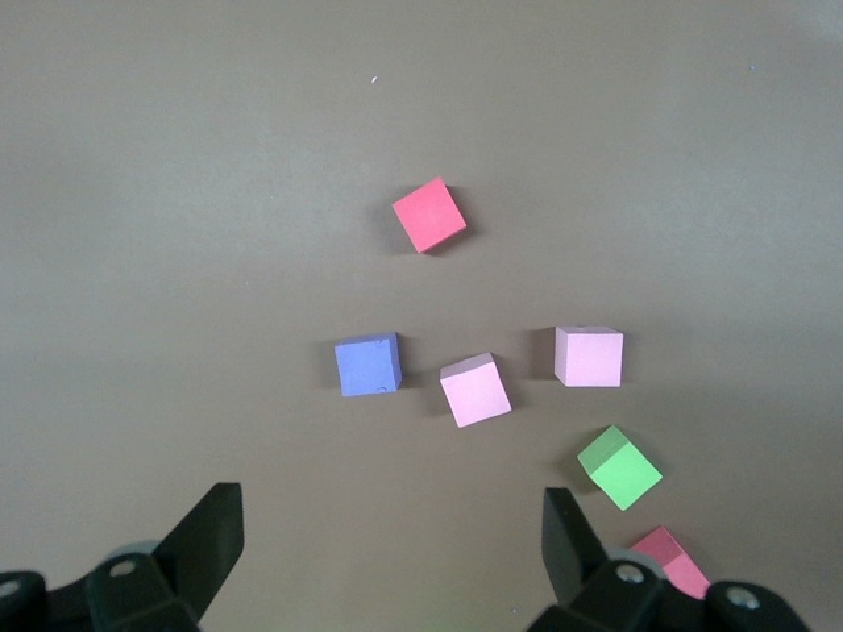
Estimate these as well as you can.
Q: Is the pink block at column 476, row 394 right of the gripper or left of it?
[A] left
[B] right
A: [B]
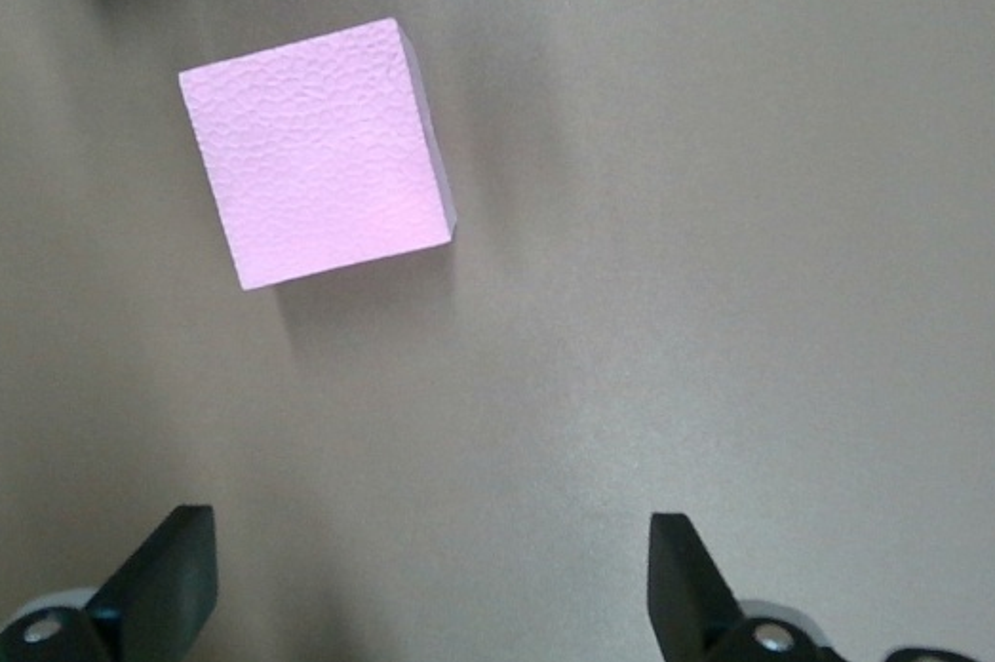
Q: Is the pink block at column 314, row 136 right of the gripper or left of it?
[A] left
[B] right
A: [A]
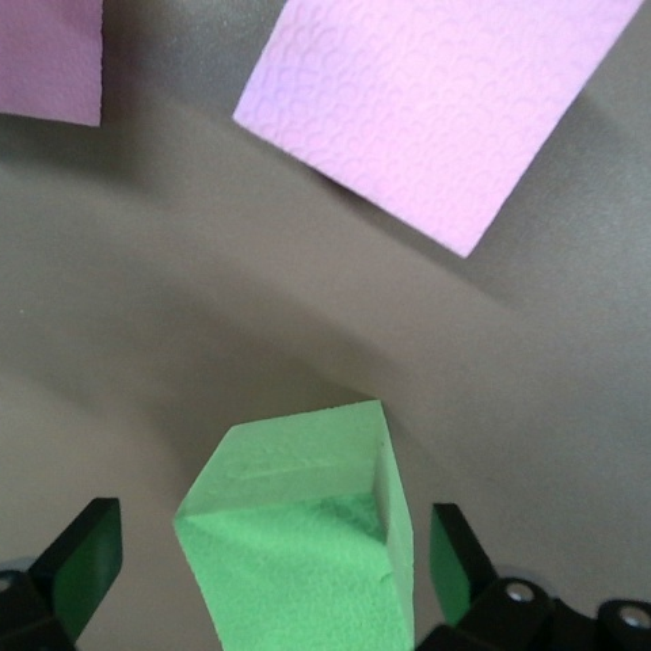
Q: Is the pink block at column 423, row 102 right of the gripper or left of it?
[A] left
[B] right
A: [B]
